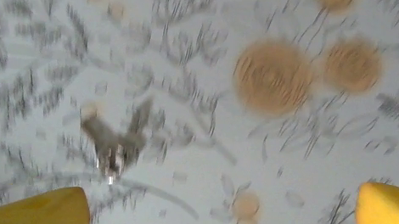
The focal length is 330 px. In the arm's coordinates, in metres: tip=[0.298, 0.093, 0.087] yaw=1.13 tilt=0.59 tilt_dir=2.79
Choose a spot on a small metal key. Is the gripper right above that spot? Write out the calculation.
Small metal key: at (113, 145)
Spot straight below the gripper: (231, 168)
Gap right in the picture ≈ -0.060 m
Gap up in the picture ≈ 0.013 m
Picture right, in the arm's axes = (cos(yaw), sin(yaw)) = (cos(1.13), sin(1.13)) = (0.427, 0.904)
Picture up, in the arm's axes = (-sin(yaw), cos(yaw)) = (-0.904, 0.427)
Move = gap right × picture right + gap up × picture up = -0.060 × (0.427, 0.904) + 0.013 × (-0.904, 0.427) = (-0.037, -0.049) m
Target = tip + move = (0.298, 0.093) + (-0.037, -0.049) = (0.261, 0.044) m
Length of the move = √((-0.037)² + (-0.049)²) = 0.061 m
Lined up (within 0.02 m)? 0.061 ≥ 0.02, so no
